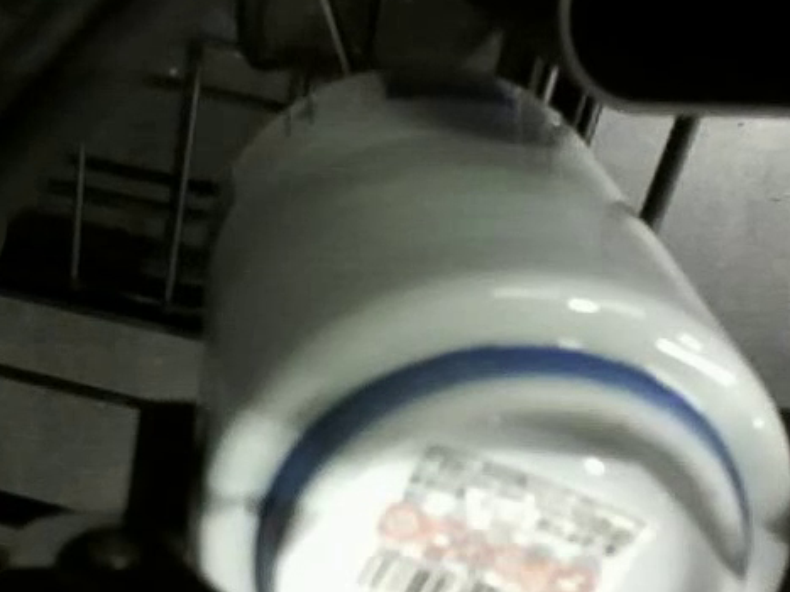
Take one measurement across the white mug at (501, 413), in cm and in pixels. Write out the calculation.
Physical size: about 6.7 cm
Edges: (200, 393), (786, 432)
Size in the image = sqrt((786 - 200)^2 + (432 - 393)^2) = 587 px
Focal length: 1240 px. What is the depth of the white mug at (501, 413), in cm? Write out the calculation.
Depth = focal length * physical size / size in the image = 1240 * 6.7 / 587 = 14.2 cm
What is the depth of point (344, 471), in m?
0.136
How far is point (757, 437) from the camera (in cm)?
13.9
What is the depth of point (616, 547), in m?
0.141
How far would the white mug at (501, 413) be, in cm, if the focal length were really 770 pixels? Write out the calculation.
Depth = focal length * physical size / size in the image = 770 * 6.7 / 587 = 8.8 cm
